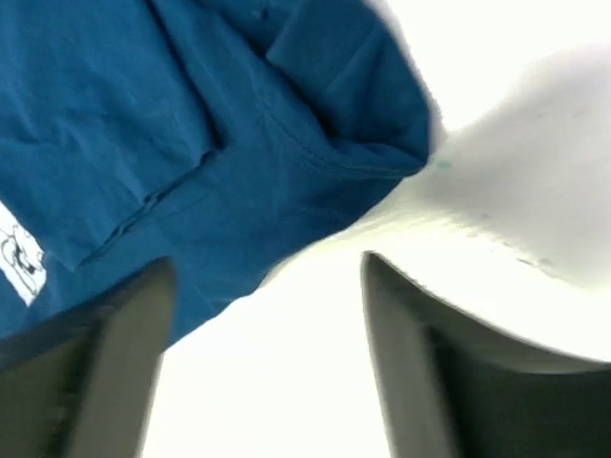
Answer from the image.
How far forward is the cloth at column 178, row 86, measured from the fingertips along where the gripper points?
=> 3.2 in.
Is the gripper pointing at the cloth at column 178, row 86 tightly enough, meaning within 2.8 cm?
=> Nope.
